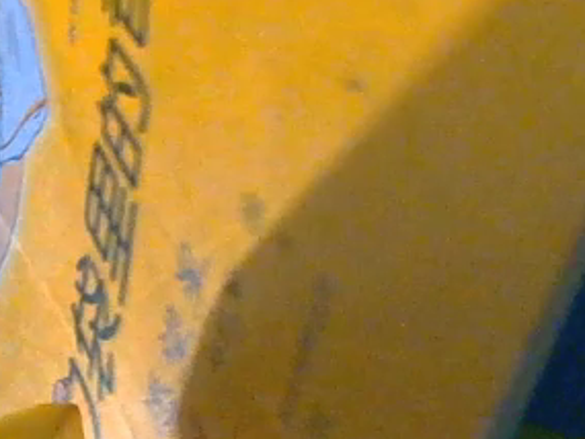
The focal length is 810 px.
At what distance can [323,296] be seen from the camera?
7.8 cm

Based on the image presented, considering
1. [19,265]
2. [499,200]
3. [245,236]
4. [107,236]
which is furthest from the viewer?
[19,265]

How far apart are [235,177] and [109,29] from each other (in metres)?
0.036

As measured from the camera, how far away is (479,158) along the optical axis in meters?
0.066

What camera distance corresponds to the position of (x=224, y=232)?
88 mm

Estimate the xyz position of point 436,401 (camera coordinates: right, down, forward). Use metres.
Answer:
(0.012, 0.015, 0.070)

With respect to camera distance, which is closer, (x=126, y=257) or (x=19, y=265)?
(x=126, y=257)

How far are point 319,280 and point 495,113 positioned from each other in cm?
2.4

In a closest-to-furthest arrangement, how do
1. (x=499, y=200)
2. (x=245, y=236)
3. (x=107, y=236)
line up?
(x=499, y=200), (x=245, y=236), (x=107, y=236)

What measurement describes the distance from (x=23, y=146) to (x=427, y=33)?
0.080 meters

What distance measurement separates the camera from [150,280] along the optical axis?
9.9cm

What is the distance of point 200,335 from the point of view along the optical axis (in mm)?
92

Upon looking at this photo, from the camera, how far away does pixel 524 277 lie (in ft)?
0.210

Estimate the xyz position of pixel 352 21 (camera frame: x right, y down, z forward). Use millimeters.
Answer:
(6, -19, 77)

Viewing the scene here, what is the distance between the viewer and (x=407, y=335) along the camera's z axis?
0.234 ft

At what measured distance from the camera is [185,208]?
0.305 feet

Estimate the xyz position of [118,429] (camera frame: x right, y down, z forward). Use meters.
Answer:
(-0.023, 0.027, 0.106)

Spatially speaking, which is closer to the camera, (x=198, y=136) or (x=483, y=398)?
(x=483, y=398)

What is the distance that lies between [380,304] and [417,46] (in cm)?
2.3

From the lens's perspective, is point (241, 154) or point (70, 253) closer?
point (241, 154)

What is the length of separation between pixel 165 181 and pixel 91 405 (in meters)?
0.036

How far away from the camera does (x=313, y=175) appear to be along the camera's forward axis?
78 millimetres
